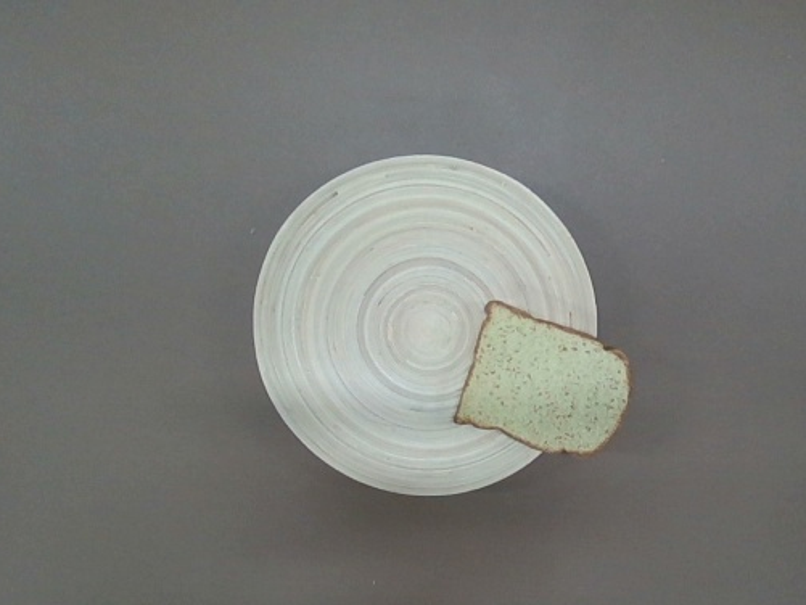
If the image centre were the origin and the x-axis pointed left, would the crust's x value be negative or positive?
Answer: negative
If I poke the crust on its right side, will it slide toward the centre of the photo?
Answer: yes
